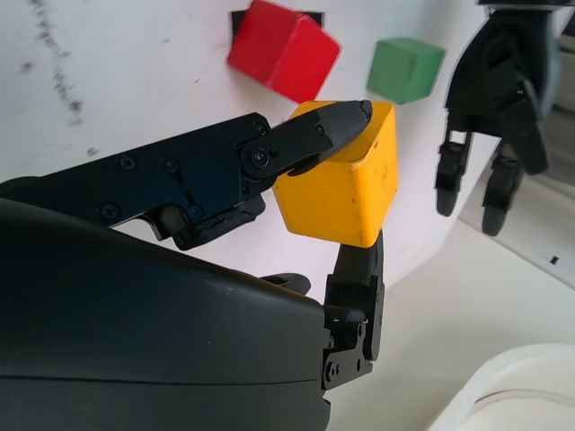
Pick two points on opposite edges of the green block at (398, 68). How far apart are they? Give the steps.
Physical size ≈ 6.6 cm
Endpoints: (373, 60), (434, 81)
Size in pixels = √((434 − 373)² + (81 − 60)²) = 65 px
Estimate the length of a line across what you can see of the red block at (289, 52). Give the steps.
Physical size ≈ 6.5 cm
Endpoints: (240, 28), (328, 72)
Size in pixels = √((328 − 240)² + (72 − 28)²) = 98 px
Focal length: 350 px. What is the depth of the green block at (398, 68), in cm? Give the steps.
Distance = focal length × physical size / size in pixels = 350 × 6.6 / 65 = 35.5 cm
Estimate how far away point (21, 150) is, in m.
0.191
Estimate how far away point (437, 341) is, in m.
1.017
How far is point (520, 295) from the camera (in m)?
1.161
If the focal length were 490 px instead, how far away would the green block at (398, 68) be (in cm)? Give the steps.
Distance = focal length × physical size / size in pixels = 490 × 6.6 / 65 = 49.8 cm
